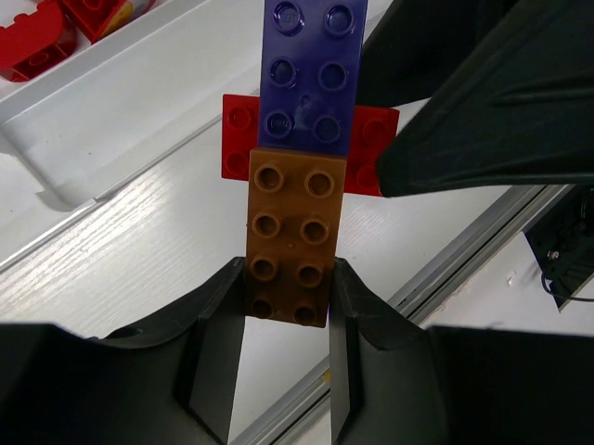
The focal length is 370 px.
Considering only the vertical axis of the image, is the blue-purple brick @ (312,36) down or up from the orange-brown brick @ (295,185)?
Up.

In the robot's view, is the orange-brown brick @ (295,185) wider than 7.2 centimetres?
No.

